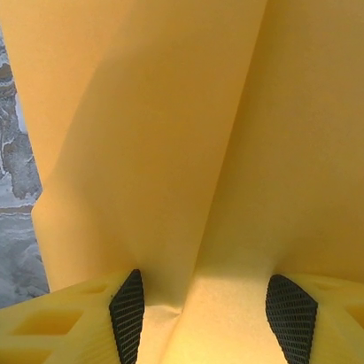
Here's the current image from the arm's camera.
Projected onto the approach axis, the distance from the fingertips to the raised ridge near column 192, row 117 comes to 0.7 cm.
